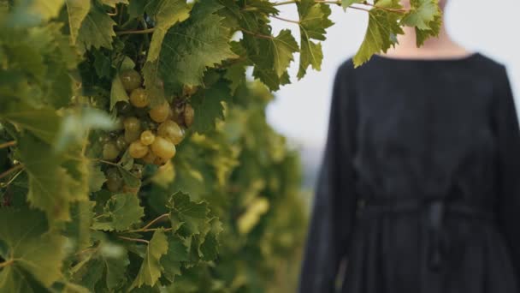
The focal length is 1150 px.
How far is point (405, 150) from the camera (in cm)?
284.3
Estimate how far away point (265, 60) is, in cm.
148.9
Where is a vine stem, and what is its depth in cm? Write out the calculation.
Position in the image: (136, 32)
Opposite edges: (115, 33), (154, 30)
Apparent size = √((154 − 115)² + (33 − 30)²) = 39 px
Physical size ≈ 4.7 cm
Depth = focal length × physical size / apparent size = 1150 × 4.7 / 39 = 138.6 cm
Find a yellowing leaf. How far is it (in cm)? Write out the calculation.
Position in the image: (152, 260)
Opposite edges: (140, 286), (162, 231)
Apparent size = √((162 − 140)² + (286 − 231)²) = 59 px
Physical size ≈ 7.3 cm
Depth = focal length × physical size / apparent size = 1150 × 7.3 / 59 = 142.3 cm
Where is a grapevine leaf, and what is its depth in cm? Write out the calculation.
Position in the image: (48, 179)
Opposite edges: (26, 134), (67, 219)
Apparent size = √((67 − 26)² + (219 − 134)²) = 94 px
Physical size ≈ 9.7 cm
Depth = focal length × physical size / apparent size = 1150 × 9.7 / 94 = 118.7 cm
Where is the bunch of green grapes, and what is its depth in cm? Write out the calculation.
Position in the image: (145, 128)
Opposite edges: (108, 188), (185, 86)
Apparent size = √((185 − 108)² + (188 − 86)²) = 128 px
Physical size ≈ 16.1 cm
Depth = focal length × physical size / apparent size = 1150 × 16.1 / 128 = 144.6 cm
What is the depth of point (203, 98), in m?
1.547
